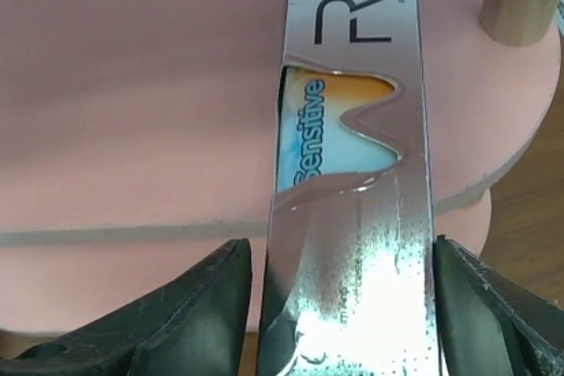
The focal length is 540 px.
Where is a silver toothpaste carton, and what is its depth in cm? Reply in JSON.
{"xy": [348, 331], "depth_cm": 13.4}
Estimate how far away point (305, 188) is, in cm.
15.4
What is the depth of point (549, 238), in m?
0.39
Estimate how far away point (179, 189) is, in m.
0.20
